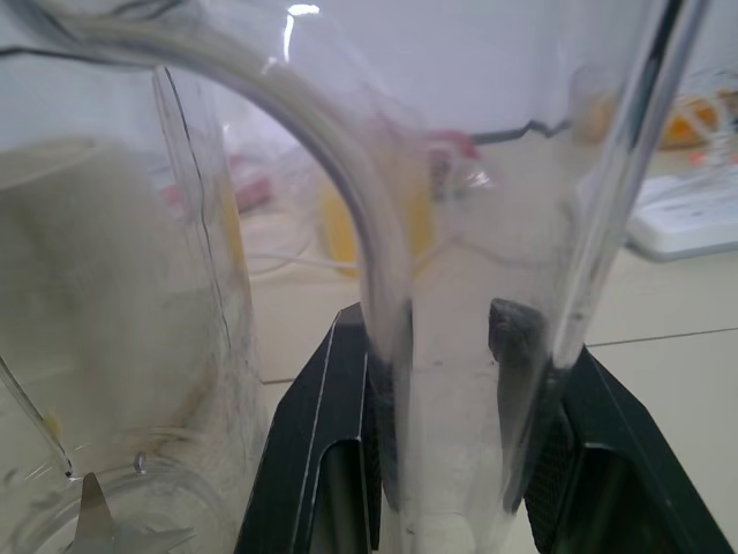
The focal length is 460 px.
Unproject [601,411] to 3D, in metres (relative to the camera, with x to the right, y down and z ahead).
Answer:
(0.032, 0.018, 0.061)

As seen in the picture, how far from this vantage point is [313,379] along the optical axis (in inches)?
2.66

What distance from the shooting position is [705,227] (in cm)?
31.3

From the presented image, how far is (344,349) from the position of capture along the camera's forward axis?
0.235 feet

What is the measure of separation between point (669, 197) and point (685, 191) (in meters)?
0.018

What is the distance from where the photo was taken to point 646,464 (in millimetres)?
61

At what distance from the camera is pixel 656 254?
0.308 m

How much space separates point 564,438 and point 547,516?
13mm

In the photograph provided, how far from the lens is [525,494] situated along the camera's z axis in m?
0.072

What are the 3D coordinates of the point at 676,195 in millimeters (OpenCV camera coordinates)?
(234, -63, 338)

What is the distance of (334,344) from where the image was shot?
0.241ft

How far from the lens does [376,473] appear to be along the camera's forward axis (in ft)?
0.213

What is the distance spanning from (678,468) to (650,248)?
30.0cm

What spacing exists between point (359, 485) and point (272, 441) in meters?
0.013

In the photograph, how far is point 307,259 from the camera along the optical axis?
0.352 metres

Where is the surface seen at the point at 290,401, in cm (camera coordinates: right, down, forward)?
(-1.0, 1.7, 6.4)
